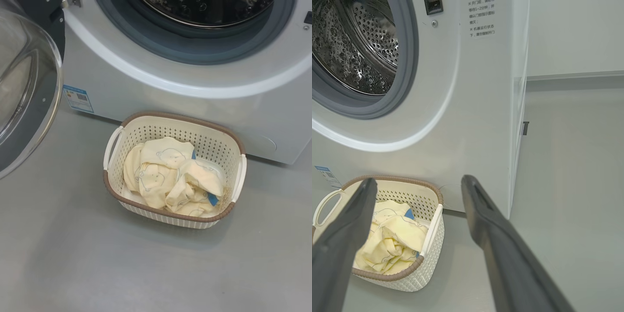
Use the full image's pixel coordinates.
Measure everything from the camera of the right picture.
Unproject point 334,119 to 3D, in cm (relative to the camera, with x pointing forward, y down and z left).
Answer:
(44.3, -8.5, 30.2)

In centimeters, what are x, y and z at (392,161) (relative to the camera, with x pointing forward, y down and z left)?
(46.8, 1.3, 17.0)

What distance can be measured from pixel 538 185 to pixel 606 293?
25.6 cm

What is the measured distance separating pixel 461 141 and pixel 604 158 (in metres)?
0.465

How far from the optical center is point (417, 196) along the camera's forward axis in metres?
0.504

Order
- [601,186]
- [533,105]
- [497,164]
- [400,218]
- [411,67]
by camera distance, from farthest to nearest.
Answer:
[533,105] > [601,186] > [400,218] > [497,164] > [411,67]

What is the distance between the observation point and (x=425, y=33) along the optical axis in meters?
0.281

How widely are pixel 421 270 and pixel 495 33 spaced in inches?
14.41

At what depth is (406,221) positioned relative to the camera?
1.486 ft

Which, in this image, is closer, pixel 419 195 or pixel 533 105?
pixel 419 195

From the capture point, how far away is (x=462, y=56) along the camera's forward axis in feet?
0.905

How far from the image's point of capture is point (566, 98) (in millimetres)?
903

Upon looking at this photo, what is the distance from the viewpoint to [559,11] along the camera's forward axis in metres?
0.739

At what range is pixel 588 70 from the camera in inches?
33.79

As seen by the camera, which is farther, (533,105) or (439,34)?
(533,105)

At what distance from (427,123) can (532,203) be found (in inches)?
13.43

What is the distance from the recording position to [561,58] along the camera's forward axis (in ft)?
2.760

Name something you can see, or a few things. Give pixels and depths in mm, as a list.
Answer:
- basket [403, 278]: 321 mm
